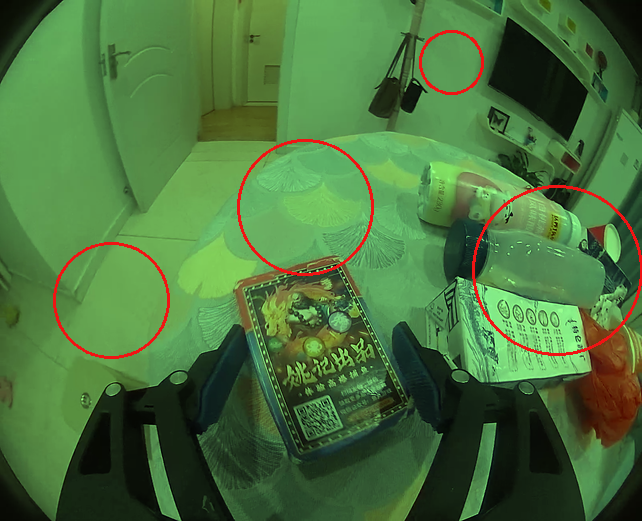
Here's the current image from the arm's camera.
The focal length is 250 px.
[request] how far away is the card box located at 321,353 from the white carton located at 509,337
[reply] 9.8 cm
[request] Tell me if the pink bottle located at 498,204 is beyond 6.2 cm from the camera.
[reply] yes
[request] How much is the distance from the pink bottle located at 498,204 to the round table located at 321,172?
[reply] 16.1 cm
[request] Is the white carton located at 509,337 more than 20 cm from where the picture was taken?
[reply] no
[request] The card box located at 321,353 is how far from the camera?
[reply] 10.4 cm
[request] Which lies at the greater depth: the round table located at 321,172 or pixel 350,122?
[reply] pixel 350,122
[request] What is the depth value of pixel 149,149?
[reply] 113.3 cm
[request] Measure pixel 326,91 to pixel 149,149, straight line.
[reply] 119.1 cm
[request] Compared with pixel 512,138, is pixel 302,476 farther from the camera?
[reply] no
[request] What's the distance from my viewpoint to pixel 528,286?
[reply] 11.8 cm
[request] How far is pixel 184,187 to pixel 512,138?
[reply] 246.8 cm
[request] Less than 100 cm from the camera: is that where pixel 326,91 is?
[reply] no
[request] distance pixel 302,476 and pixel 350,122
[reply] 178.2 cm
